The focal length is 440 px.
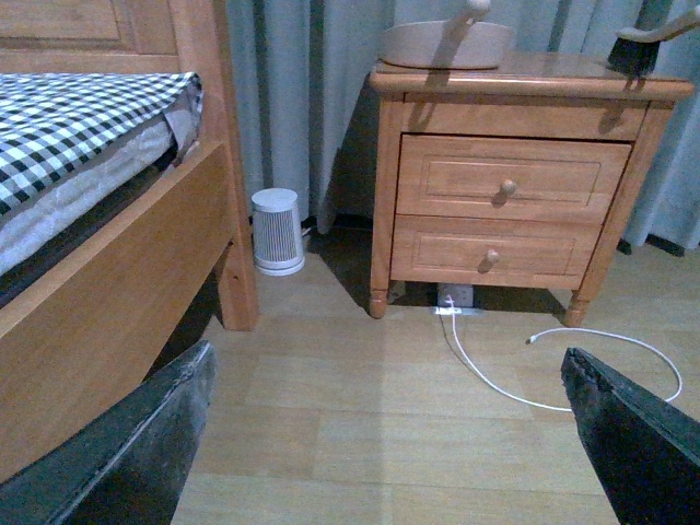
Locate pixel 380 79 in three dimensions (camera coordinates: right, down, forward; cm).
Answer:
(4.8, -29.4, 67.6)

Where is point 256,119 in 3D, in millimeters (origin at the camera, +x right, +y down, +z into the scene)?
(-239, -383, 1120)

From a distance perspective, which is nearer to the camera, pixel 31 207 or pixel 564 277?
pixel 31 207

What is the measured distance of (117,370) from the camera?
0.403 metres

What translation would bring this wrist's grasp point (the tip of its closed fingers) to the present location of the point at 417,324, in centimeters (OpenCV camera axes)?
(14.0, 10.1, 85.9)

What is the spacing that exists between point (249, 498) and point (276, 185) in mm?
800

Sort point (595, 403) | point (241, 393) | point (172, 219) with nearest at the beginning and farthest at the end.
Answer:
1. point (595, 403)
2. point (172, 219)
3. point (241, 393)

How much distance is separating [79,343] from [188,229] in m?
0.236

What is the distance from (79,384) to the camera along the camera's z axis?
0.350 metres

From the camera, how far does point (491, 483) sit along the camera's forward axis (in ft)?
2.113

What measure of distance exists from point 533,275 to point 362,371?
387 mm

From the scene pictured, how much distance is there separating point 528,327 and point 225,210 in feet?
2.235

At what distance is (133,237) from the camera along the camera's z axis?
1.413ft

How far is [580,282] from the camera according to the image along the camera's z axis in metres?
0.857

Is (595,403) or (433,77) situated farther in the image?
(433,77)

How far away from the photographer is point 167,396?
3.12 inches

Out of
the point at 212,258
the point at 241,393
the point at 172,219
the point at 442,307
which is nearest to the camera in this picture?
the point at 172,219

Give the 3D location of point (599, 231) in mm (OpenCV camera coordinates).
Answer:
(460, -68, 796)

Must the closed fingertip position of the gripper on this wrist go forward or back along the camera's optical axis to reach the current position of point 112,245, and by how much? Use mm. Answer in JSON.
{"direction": "forward", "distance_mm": 290}

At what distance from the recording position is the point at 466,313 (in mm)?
998

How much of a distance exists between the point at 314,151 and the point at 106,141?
0.775 metres

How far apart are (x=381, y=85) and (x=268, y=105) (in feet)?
1.629

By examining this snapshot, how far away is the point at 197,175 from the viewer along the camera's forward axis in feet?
1.901

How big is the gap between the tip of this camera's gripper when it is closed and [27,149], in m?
0.378

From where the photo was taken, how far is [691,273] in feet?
3.779

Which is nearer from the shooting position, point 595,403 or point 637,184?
point 595,403

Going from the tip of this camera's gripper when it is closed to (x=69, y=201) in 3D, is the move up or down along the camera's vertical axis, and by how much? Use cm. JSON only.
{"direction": "up", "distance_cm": 7.9}
